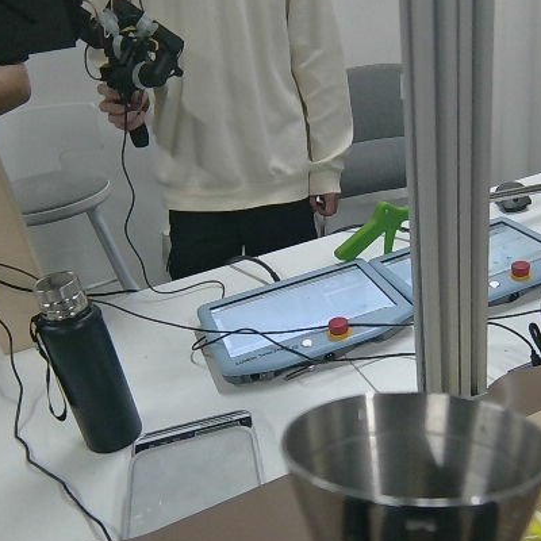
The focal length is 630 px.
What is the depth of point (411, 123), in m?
0.463
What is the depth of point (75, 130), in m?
2.061
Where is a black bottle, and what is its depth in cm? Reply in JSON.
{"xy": [72, 329], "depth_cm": 69.8}
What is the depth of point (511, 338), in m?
0.892
